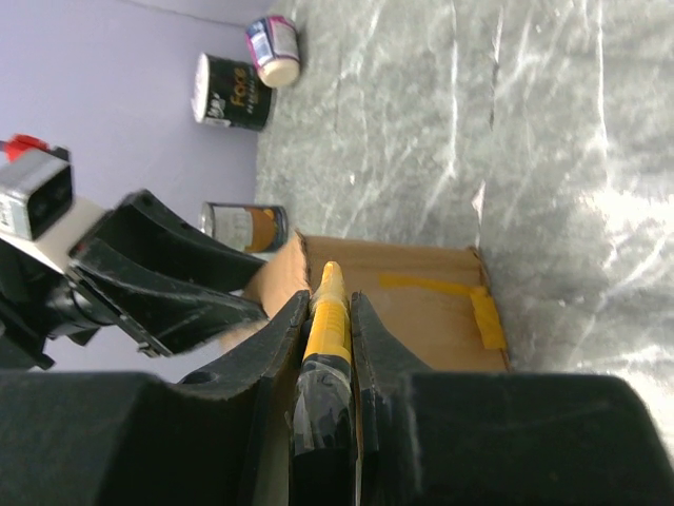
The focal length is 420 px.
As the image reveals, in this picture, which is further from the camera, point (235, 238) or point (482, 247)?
point (235, 238)

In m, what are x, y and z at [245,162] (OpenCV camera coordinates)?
(-0.178, -0.158, 0.743)

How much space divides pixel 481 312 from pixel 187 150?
0.59m

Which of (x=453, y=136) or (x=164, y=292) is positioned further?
(x=453, y=136)

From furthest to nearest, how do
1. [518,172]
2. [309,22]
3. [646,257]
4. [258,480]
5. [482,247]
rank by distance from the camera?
[309,22], [482,247], [518,172], [646,257], [258,480]

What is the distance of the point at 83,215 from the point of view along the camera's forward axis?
0.28 m

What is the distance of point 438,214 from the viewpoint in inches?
13.05

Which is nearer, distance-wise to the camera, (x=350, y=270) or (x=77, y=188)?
(x=350, y=270)

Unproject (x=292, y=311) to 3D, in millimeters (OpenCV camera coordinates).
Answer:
(-16, 18, 123)

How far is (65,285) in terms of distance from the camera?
311 mm

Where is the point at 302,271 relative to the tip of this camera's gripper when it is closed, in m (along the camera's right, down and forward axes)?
(-0.017, -0.007, 0.075)

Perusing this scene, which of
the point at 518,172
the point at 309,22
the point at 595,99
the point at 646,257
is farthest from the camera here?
the point at 309,22

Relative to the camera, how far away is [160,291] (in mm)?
270

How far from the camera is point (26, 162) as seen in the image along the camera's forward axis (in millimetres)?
243

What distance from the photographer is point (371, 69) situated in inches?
16.21

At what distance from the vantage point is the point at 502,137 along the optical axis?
0.28 m

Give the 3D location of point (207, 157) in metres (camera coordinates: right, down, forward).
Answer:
(-0.236, -0.161, 0.712)

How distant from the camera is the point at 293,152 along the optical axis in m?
0.58

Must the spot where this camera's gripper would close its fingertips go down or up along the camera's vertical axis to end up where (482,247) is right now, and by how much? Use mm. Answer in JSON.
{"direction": "up", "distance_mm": 21}

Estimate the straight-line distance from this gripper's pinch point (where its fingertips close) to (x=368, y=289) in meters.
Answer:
0.09

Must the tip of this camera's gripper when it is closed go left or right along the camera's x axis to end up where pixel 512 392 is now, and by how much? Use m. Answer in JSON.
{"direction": "right", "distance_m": 0.019}

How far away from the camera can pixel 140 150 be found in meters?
0.66

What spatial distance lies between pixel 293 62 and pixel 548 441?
57.2 cm

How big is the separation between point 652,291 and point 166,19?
0.74 meters

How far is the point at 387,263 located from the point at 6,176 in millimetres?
224

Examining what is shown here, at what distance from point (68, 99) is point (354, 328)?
694mm

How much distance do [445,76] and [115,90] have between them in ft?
1.79
